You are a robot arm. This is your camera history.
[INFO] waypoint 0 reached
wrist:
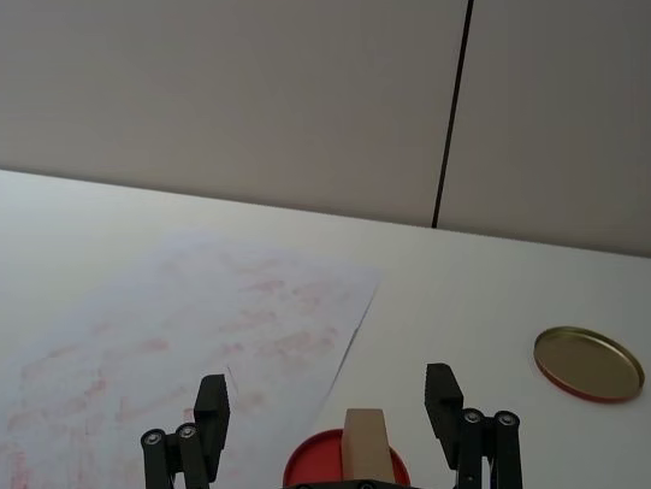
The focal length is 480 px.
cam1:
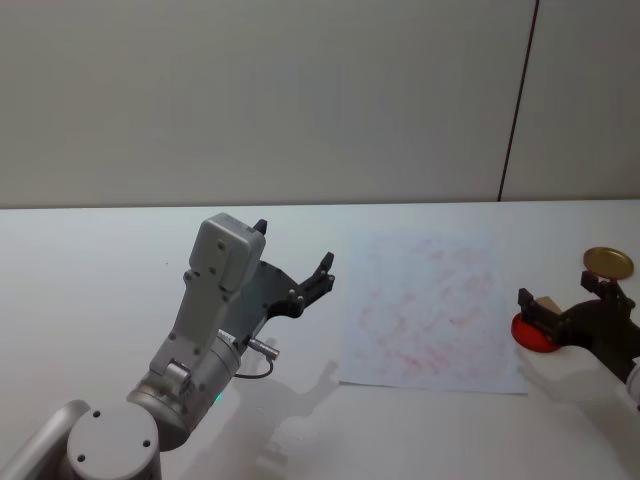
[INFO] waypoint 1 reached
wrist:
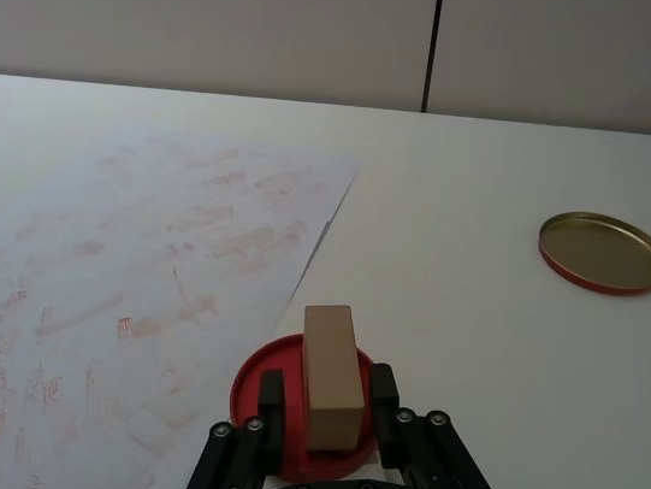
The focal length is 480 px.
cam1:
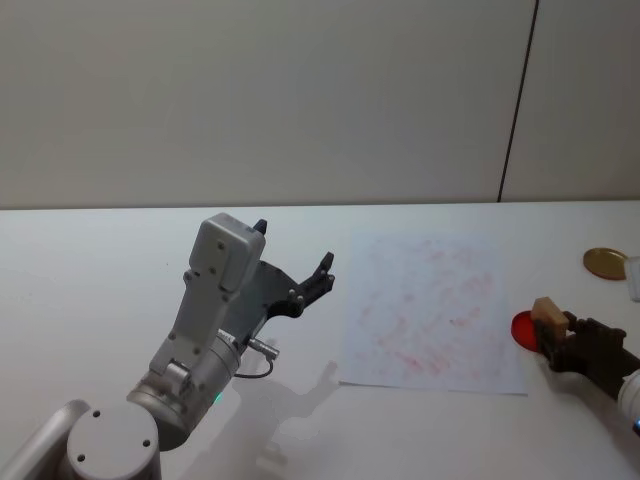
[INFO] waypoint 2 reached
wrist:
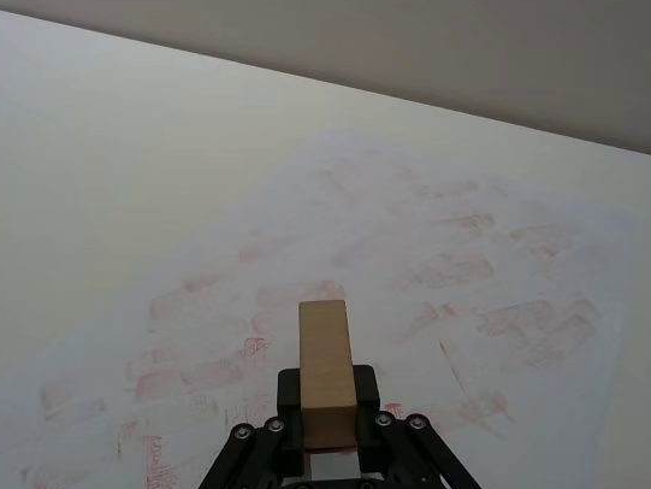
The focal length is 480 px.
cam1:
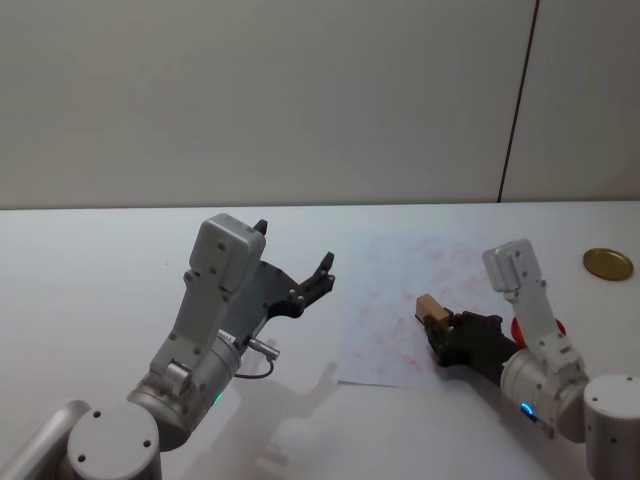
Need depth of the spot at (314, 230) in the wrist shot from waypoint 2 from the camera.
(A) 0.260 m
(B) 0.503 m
(A) 0.260 m
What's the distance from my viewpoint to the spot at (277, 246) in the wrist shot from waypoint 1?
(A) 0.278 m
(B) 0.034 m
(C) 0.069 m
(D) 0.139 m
(A) 0.278 m
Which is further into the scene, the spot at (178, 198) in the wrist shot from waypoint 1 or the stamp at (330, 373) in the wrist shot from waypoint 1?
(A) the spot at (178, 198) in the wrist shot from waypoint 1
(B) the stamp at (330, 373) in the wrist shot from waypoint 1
(A) the spot at (178, 198) in the wrist shot from waypoint 1
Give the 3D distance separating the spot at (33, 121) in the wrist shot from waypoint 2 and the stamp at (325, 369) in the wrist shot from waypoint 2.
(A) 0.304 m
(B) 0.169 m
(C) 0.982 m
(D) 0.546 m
(A) 0.304 m
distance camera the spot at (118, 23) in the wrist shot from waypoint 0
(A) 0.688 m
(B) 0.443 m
(B) 0.443 m
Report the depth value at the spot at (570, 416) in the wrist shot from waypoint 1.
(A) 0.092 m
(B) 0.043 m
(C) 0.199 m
(C) 0.199 m
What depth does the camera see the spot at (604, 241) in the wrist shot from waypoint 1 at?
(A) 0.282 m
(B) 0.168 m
(A) 0.282 m
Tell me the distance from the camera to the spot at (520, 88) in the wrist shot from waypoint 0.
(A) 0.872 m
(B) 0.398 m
(B) 0.398 m
